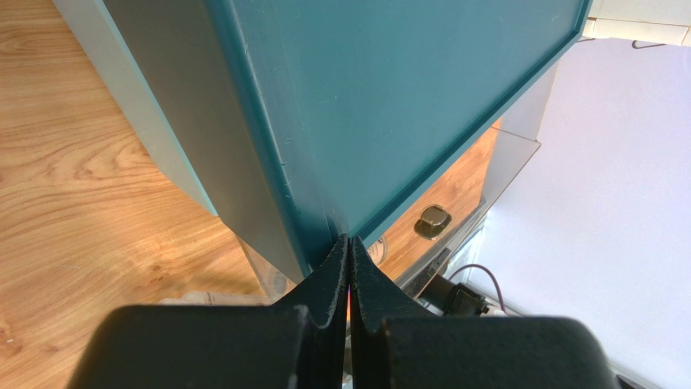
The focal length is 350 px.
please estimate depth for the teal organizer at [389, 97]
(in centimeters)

14 cm

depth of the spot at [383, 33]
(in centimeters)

12 cm

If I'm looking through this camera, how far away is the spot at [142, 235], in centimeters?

25 cm

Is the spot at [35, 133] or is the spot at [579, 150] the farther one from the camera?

the spot at [579, 150]

